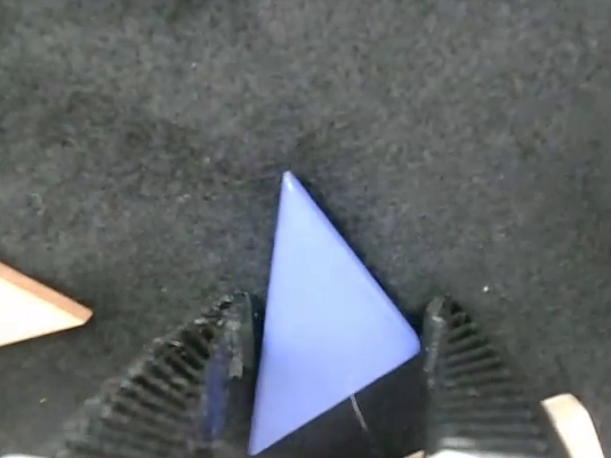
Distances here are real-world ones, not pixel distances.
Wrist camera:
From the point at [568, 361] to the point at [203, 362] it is 0.092 meters.
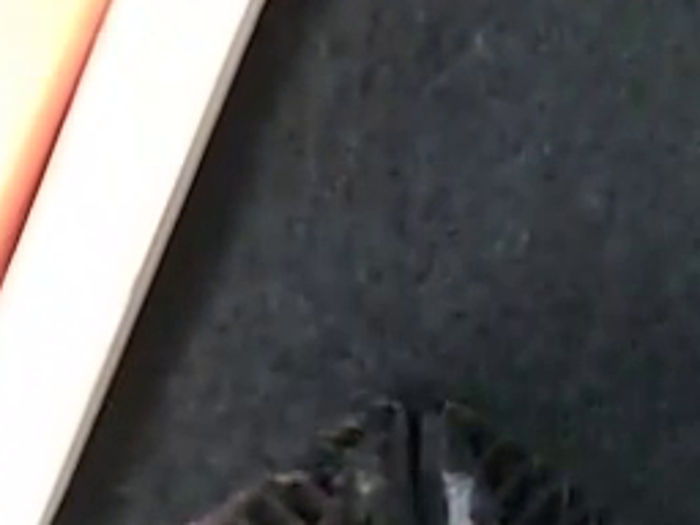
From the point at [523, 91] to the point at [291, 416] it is 0.040 meters.
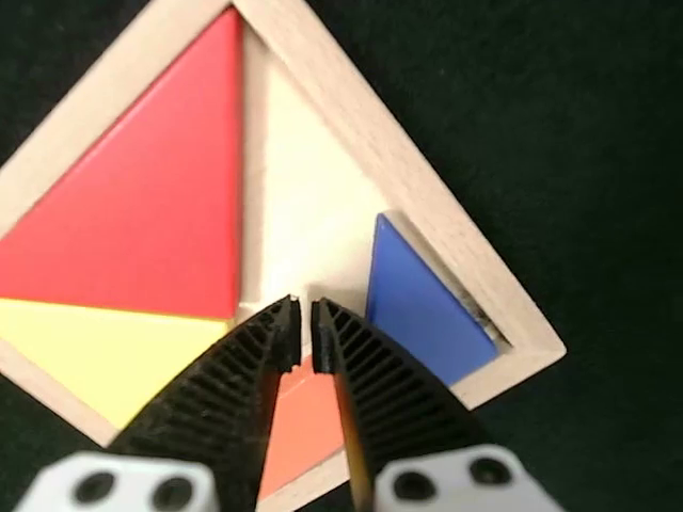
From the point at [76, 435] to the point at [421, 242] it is 0.123 meters.
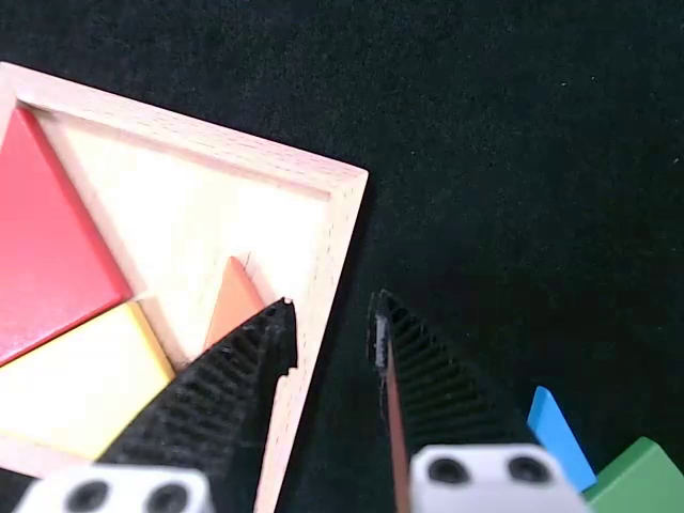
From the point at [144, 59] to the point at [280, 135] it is 0.053 meters.
